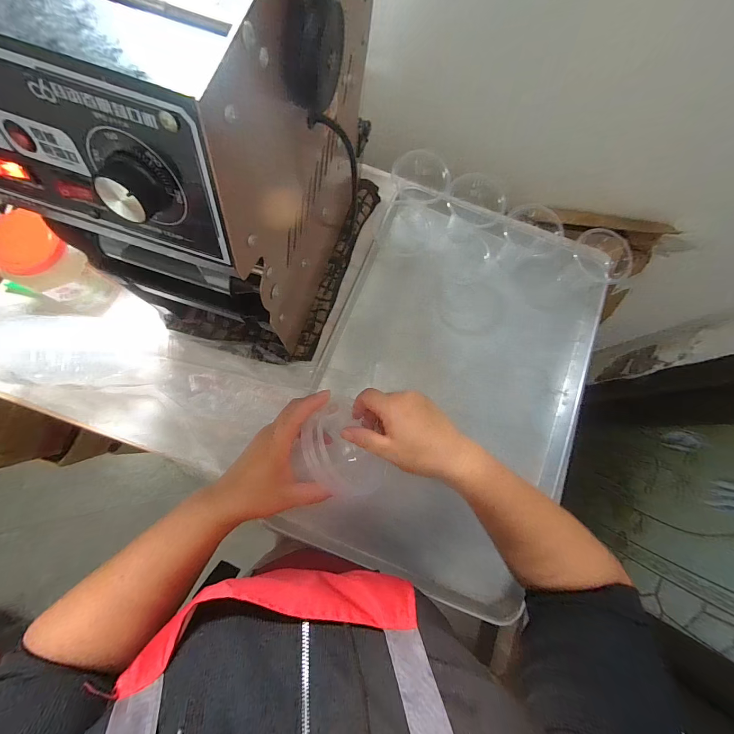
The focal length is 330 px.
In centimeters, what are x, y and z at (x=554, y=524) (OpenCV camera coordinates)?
(17.6, 14.7, 30.6)

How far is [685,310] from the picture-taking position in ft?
2.704

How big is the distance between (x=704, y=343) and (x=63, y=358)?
1262 millimetres

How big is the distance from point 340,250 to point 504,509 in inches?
17.44

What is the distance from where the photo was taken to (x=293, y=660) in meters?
0.221

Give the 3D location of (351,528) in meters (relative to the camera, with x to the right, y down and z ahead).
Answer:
(-0.023, 0.252, 0.509)

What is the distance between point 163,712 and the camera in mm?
194

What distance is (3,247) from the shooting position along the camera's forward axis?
15.85 inches

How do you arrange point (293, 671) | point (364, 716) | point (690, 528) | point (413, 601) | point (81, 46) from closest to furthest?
point (81, 46)
point (364, 716)
point (293, 671)
point (413, 601)
point (690, 528)

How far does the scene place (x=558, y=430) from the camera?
0.528m

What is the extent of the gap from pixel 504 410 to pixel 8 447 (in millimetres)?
923

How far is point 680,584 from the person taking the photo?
0.717 meters

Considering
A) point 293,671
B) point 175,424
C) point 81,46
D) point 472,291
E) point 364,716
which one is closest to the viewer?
point 81,46

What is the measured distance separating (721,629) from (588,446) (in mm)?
537

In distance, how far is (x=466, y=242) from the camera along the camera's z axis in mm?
566

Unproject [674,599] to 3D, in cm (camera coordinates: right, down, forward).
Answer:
(67.2, 50.9, 71.5)

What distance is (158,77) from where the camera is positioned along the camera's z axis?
14.9 cm

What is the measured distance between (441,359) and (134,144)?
45.5cm

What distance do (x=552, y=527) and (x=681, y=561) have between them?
2.574ft

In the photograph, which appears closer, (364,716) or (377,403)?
(364,716)

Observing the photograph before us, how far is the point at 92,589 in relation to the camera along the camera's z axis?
27.7 centimetres

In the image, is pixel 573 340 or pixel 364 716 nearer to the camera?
pixel 364 716

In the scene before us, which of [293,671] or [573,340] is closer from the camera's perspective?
[293,671]
